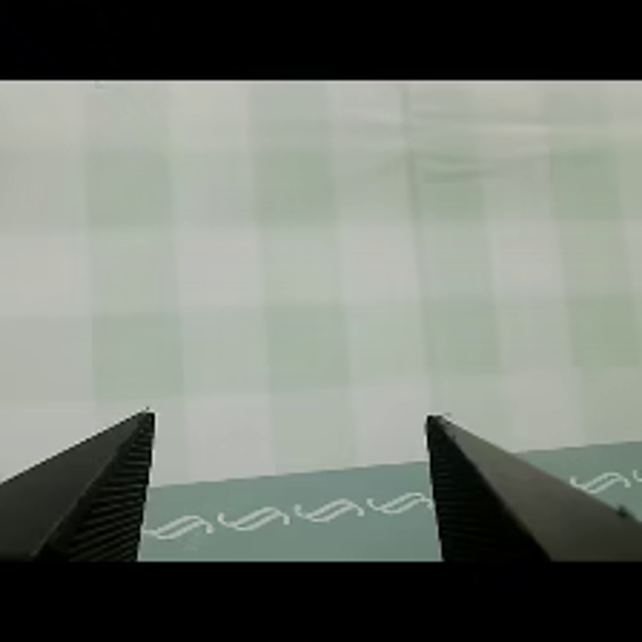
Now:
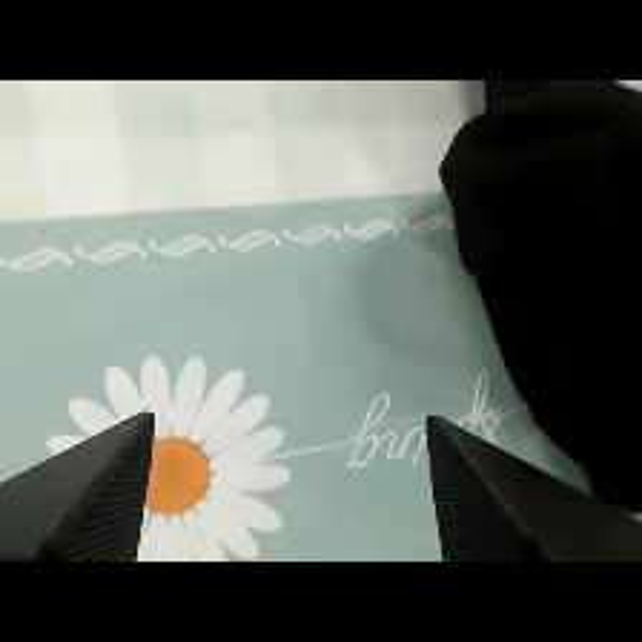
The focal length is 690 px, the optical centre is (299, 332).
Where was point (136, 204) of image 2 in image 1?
[284, 469]
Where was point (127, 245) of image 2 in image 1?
[273, 513]
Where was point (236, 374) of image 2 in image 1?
out of view
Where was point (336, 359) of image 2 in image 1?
out of view
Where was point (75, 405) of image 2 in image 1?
out of view
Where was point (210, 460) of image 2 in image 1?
out of view
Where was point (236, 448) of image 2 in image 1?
out of view
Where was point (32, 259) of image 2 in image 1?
[175, 530]
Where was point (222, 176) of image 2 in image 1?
[376, 436]
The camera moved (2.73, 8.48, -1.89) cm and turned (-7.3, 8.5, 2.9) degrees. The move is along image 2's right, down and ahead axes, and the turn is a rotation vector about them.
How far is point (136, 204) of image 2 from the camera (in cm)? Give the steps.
In image 1: (284, 469)
Lens distortion: small
Corrected for the turn = (284, 469) rotated by (7.3, -8.5, -2.9) degrees = (186, 384)
Shift in y = 384 − 204 = 180 px
Pixels from centre = 384 − 332 = 52 px
Depth = (focal length × move down − pixels from centre × move ahead) / shift = (690 × 8.48 − 52 × (-1.89)) / 180 = (5851.2 − (-98.28)) / 180 = 5949.48 / 180 = 33.1 cm
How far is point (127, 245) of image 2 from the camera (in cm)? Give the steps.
In image 1: (273, 513)
Lens distortion: small
Corrected for the turn = (273, 513) rotated by (7.3, -8.5, -2.9) degrees = (178, 427)
Shift in y = 427 − 245 = 182 px
Pixels from centre = 427 − 332 = 95 px
Depth = (focal length × move down − pixels from centre × move ahead) / shift = (690 × 8.48 − 95 × (-1.89)) / 182 = (5851.2 − (-179.55)) / 182 = 6030.75 / 182 = 33.1 cm
